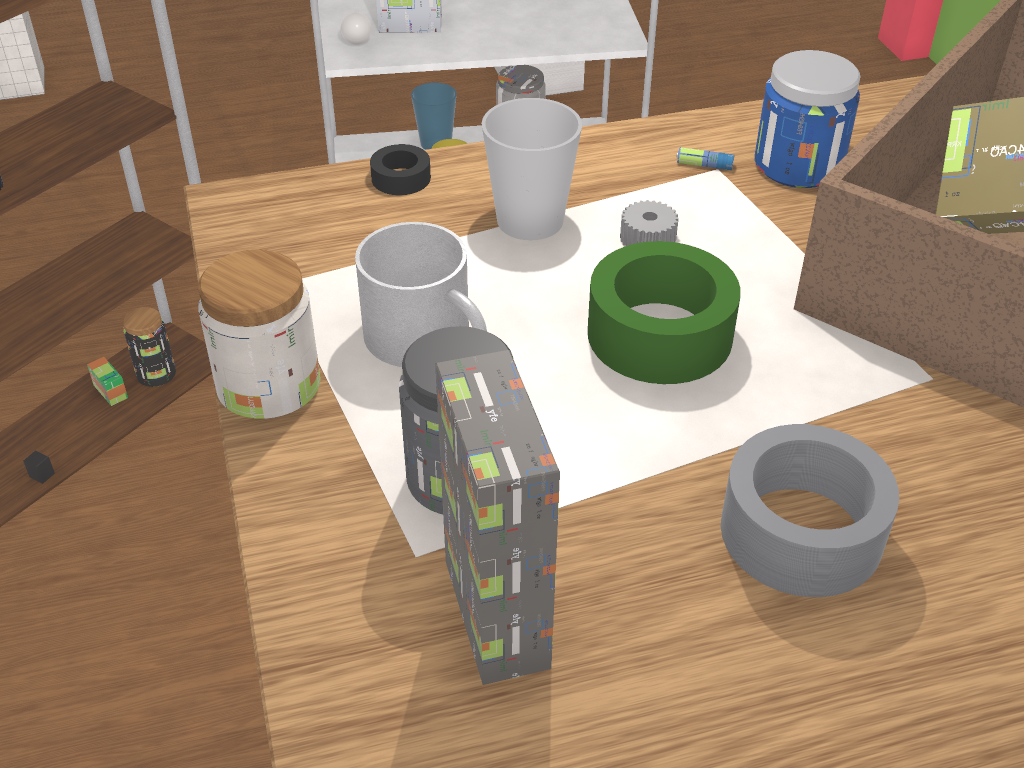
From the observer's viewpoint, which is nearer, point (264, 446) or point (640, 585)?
point (640, 585)

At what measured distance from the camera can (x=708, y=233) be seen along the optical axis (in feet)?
3.428

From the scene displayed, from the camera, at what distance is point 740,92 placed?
10.001 ft

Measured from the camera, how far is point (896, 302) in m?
0.908

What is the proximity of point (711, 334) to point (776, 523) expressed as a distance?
0.603ft

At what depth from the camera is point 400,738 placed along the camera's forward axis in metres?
0.695

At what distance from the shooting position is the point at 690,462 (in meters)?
0.851

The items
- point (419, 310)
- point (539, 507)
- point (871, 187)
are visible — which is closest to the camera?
point (539, 507)

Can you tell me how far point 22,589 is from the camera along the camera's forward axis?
1.930 metres

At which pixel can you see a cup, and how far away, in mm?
[531,172], 980 mm

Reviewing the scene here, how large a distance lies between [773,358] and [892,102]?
414mm

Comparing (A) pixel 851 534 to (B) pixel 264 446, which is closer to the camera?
(A) pixel 851 534

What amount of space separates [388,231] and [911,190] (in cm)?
47.1

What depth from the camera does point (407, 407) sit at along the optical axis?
76.1 cm

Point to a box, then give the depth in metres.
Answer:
[498,513], 0.619 metres

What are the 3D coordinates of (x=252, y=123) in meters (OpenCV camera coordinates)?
(-0.619, -0.621, 2.935)

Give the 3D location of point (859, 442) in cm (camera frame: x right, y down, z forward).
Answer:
(22.6, 3.8, 79.9)

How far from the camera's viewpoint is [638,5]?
338.8 centimetres

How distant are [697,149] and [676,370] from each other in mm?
323
